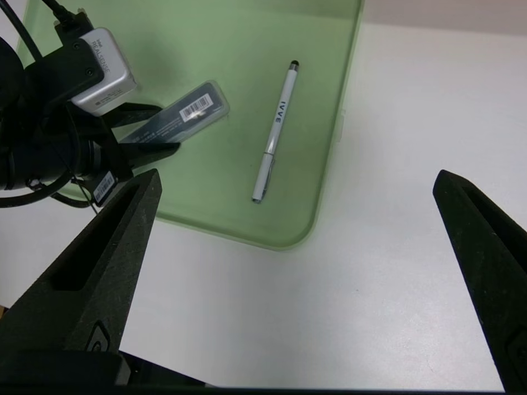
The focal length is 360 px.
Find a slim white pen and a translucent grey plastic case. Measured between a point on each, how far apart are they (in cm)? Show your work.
Slim white pen: pixel (274, 129), depth ≈ 34.1 cm
Translucent grey plastic case: pixel (185, 116), depth ≈ 35.4 cm
Gap across the image ≈ 8.8 cm
Depth gap = 35.4 - 34.1 = 1.3 cm
Total distance = √(gap across the image² + depth gap²) = √(8.8² + 1.3²) = 8.9 cm
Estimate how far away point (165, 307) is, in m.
0.361
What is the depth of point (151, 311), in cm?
36.5
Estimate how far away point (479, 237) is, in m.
0.087
